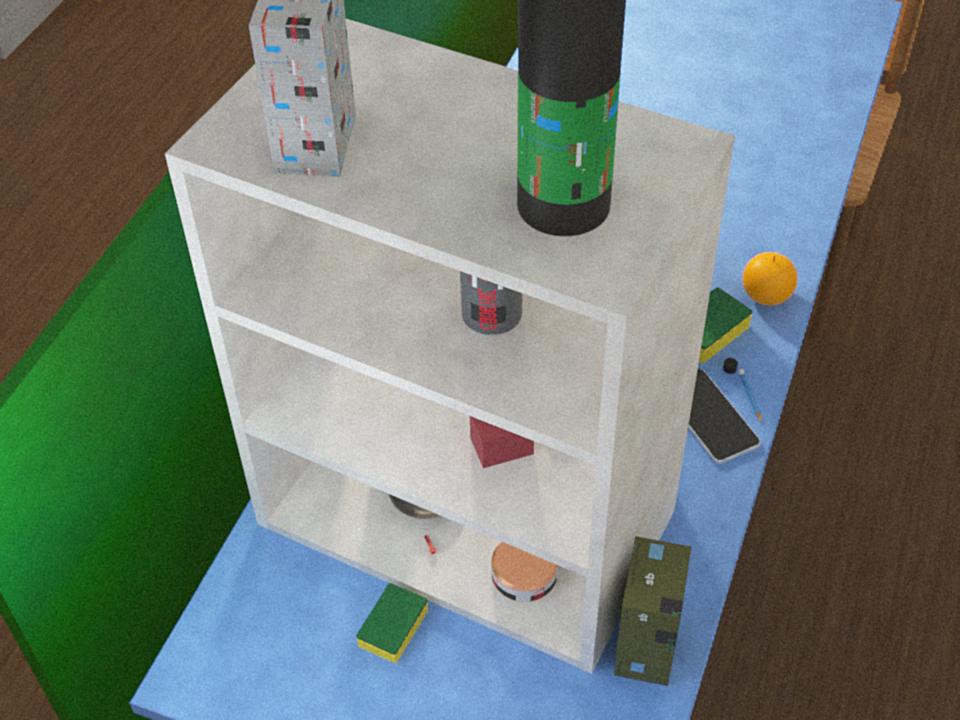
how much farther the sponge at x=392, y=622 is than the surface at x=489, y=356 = 0.8 feet
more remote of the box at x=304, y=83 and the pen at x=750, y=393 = the pen
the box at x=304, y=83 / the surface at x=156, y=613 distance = 3.2 feet
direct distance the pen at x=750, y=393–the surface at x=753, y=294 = 0.6 feet
